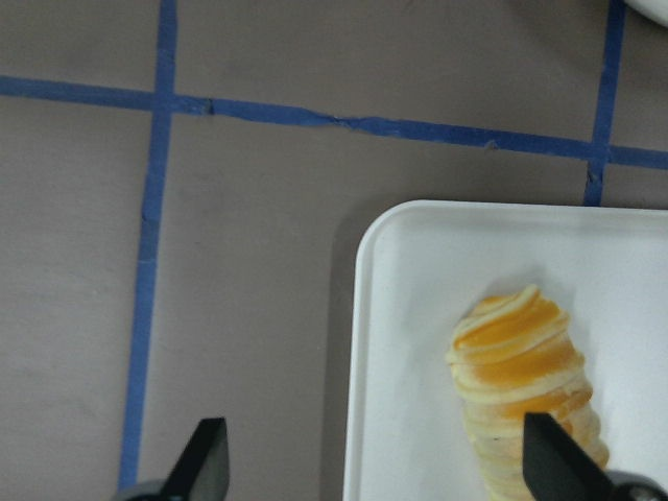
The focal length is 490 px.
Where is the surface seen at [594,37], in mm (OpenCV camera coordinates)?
(138, -115, 259)

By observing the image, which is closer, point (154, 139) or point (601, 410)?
point (154, 139)

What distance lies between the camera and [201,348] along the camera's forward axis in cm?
26.2

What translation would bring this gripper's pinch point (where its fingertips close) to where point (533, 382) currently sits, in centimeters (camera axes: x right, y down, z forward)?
(8.1, 0.4, 6.8)

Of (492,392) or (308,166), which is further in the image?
(308,166)

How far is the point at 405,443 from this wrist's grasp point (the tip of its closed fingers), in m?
0.124

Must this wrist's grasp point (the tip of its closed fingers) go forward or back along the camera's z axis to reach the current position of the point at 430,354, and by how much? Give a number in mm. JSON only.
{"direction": "forward", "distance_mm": 107}

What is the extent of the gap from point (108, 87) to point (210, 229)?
0.291ft

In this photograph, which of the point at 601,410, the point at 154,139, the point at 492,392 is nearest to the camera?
the point at 492,392

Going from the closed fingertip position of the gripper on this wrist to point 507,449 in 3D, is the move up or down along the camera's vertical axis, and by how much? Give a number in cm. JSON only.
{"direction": "down", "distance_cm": 3.8}

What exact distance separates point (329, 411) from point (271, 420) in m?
0.032

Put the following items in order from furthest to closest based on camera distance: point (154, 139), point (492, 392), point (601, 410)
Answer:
1. point (601, 410)
2. point (154, 139)
3. point (492, 392)

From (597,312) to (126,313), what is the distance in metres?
0.257

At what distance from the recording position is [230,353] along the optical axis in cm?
26.3

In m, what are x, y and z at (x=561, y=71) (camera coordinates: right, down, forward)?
(0.120, -0.096, 0.260)

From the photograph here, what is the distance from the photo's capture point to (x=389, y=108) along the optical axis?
256 mm

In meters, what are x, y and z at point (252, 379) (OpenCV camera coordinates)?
(-0.046, 0.070, 0.264)

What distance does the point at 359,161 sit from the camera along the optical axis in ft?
0.846

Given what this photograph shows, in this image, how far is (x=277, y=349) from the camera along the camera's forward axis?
0.865 ft

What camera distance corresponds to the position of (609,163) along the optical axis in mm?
265

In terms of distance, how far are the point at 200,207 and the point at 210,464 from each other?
6.15 inches

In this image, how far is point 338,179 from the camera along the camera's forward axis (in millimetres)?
258

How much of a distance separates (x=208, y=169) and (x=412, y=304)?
130mm

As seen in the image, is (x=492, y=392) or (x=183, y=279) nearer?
(x=492, y=392)

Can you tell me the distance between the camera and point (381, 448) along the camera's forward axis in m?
0.270

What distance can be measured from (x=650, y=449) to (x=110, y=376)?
12.08 inches

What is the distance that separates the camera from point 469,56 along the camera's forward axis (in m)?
0.257
